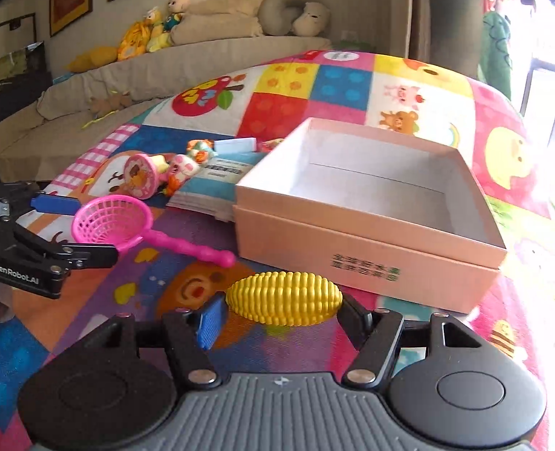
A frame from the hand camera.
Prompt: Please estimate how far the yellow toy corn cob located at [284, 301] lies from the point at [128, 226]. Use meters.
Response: About 0.184 m, straight-line.

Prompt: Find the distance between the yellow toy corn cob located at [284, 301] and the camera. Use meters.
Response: 0.113 m from the camera.

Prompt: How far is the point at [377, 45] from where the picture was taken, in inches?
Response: Estimated at 32.3 in.

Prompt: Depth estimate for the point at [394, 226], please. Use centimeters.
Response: The depth is 15.4 cm.

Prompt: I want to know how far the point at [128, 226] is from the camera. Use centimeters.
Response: Roughly 22.5 cm from the viewpoint.

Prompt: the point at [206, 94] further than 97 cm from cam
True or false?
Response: false

